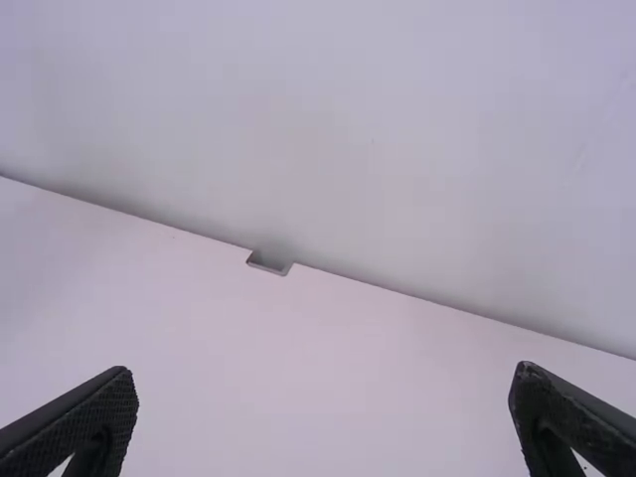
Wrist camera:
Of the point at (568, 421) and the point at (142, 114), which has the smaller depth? The point at (568, 421)
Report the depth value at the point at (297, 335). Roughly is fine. 0.48 m
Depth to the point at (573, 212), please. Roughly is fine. 0.42 m
